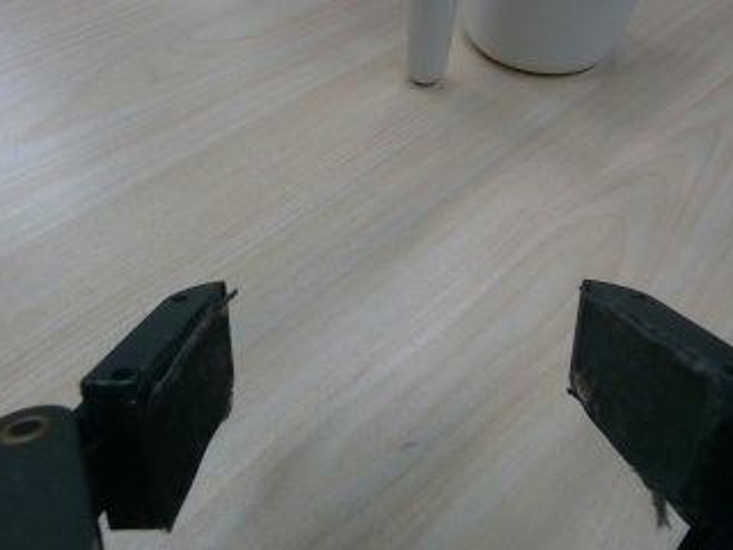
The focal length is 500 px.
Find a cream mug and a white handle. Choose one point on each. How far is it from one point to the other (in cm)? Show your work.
Cream mug: pixel (548, 37), depth ~ 20.4 cm
White handle: pixel (422, 28), depth ~ 19.6 cm
Gap in the image plane ~ 5.3 cm
Depth gap = 20.4 - 19.6 = 0.8 cm
Total distance = sqrt(gap in the image plane**2 + depth gap**2) = sqrt(5.3**2 + 0.8**2) = 5.4 cm
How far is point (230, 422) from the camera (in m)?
0.13
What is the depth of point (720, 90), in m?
0.22
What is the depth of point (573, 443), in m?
0.13
